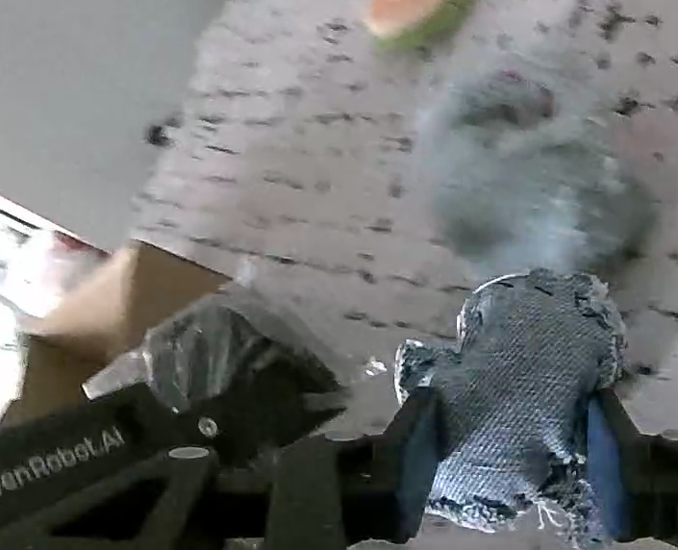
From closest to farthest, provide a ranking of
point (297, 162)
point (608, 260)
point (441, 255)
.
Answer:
point (608, 260)
point (441, 255)
point (297, 162)

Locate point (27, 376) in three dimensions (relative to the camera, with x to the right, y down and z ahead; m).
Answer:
(-0.192, 0.062, 0.405)

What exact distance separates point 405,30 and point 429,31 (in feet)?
0.042

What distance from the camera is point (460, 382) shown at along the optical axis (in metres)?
0.137

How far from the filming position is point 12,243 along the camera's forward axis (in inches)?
58.48

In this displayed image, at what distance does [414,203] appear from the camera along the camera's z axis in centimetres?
33.4

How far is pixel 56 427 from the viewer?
0.124 metres

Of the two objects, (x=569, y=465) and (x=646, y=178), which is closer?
(x=569, y=465)

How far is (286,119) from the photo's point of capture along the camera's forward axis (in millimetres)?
446

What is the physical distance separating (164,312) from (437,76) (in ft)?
0.584

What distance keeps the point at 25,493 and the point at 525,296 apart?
105 millimetres

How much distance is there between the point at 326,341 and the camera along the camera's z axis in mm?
348

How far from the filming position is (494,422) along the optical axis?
132 millimetres

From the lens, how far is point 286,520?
76 millimetres

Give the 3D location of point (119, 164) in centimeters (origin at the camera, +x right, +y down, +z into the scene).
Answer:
(-46.9, -22.0, 145.4)

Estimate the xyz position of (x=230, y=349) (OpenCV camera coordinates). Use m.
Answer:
(-0.033, 0.022, 0.211)

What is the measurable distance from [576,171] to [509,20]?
15.9 cm

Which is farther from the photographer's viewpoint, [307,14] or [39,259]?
[39,259]

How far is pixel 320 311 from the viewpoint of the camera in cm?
35.9

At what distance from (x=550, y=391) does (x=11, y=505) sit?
0.334 feet

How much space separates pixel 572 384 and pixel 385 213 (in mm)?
222

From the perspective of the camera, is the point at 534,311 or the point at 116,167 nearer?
the point at 534,311

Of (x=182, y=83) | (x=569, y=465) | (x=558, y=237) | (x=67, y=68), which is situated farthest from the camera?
(x=182, y=83)
